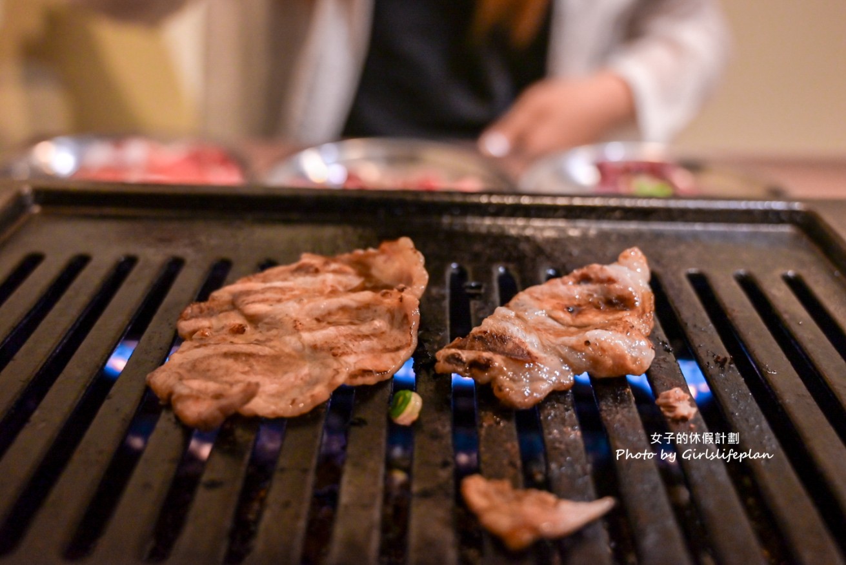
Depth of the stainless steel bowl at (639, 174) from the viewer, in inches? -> 17.6
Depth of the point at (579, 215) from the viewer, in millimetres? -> 302
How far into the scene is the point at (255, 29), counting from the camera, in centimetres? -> 53.2
